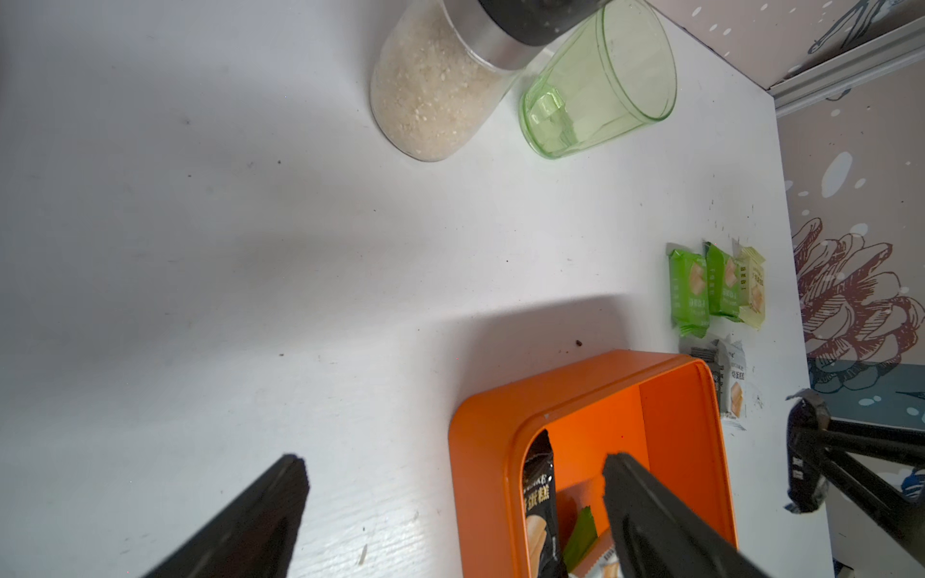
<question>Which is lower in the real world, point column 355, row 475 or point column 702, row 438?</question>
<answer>Point column 355, row 475</answer>
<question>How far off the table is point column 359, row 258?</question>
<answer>0 mm</answer>
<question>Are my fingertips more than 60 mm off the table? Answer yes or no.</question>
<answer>Yes</answer>
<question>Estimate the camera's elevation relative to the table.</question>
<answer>174 mm</answer>
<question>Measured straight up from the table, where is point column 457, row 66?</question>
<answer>63 mm</answer>
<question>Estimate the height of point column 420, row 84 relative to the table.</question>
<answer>46 mm</answer>
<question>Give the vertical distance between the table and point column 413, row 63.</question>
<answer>48 mm</answer>
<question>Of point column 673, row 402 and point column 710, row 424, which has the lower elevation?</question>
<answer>Point column 673, row 402</answer>
